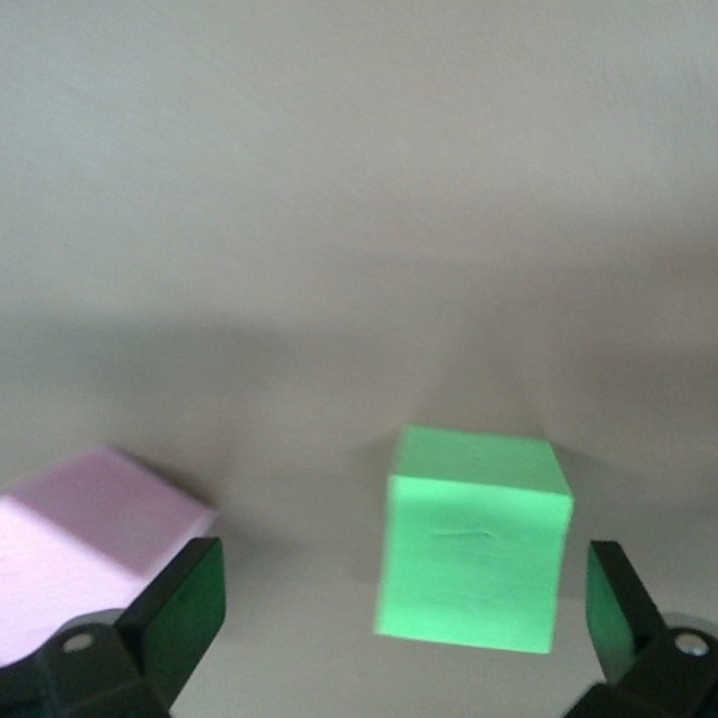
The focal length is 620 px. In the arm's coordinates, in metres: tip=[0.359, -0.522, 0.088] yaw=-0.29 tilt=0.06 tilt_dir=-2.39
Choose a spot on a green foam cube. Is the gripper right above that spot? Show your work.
Green foam cube: at (477, 538)
Going straight down, the gripper lands at: (417, 506)
Error right in the picture ≈ 0.020 m
Error up in the picture ≈ -0.011 m
Picture right, in the arm's axes = (cos(yaw), sin(yaw)) = (cos(-0.29), sin(-0.29)) = (0.958, -0.286)
Picture up, in the arm's axes = (-sin(yaw), cos(yaw)) = (0.286, 0.958)
Move = error right × picture right + error up × picture up = 0.020 × (0.958, -0.286) + (-0.011) × (0.286, 0.958) = (0.016, -0.016) m
New position = tip + move = (0.359, -0.522) + (0.016, -0.016) = (0.375, -0.538) m
Length of the move = √(0.016² + (-0.016)²) = 0.023 m
Lined up (within 0.02 m)? 0.023 ≥ 0.02, so no
